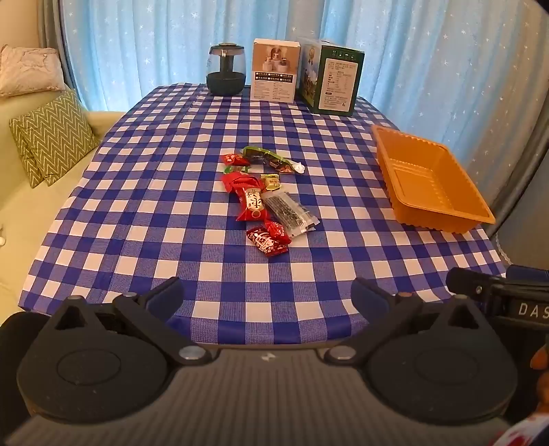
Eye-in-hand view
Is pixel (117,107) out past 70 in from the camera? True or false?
False.
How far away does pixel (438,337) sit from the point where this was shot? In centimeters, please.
5.6 cm.
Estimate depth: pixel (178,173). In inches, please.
16.8 in.
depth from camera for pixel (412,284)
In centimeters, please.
29.8 cm.
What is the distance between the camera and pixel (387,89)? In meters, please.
0.878 m.
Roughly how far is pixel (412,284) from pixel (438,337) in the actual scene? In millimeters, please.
288 mm.
